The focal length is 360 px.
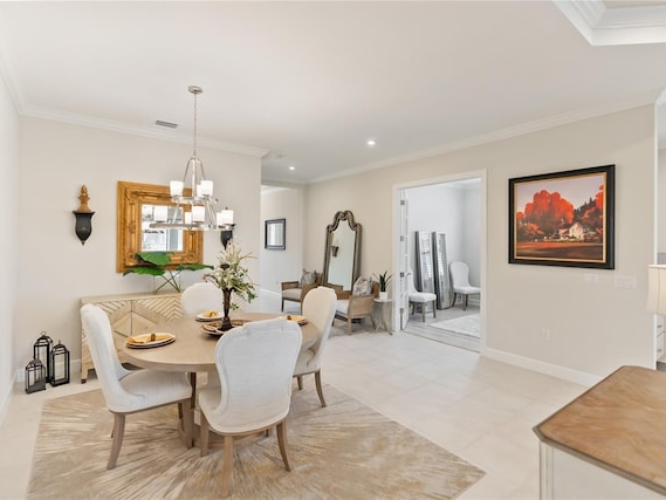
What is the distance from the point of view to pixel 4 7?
2163 millimetres

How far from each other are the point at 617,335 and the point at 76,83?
5342 millimetres

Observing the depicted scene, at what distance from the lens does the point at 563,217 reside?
3677 mm

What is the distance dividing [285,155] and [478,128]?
275 cm

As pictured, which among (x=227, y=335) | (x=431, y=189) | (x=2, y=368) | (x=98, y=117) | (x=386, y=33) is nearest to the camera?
(x=227, y=335)

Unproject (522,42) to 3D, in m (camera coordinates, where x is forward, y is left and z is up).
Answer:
(2.36, -1.26, 1.38)

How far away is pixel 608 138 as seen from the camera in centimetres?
335

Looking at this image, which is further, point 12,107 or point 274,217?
point 274,217

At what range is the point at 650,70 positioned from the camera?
270 centimetres

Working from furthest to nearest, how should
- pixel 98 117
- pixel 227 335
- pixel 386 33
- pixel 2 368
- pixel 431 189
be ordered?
pixel 431 189 > pixel 98 117 > pixel 2 368 > pixel 386 33 > pixel 227 335

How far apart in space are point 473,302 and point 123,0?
772 centimetres

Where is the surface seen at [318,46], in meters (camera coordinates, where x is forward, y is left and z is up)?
(2.46, 0.09, 1.38)

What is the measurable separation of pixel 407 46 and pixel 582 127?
226 cm

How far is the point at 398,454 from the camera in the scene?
7.85 feet

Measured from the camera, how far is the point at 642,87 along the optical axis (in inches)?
117

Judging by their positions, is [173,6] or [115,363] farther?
[115,363]

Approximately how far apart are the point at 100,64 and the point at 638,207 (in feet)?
15.3

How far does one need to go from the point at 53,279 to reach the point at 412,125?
418 centimetres

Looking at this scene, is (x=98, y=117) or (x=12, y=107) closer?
(x=12, y=107)

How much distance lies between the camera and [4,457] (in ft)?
7.93

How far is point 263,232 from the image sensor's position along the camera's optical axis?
9.41 meters

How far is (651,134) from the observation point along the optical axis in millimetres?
3094

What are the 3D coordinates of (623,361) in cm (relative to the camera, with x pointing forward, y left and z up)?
(329, -271, -104)
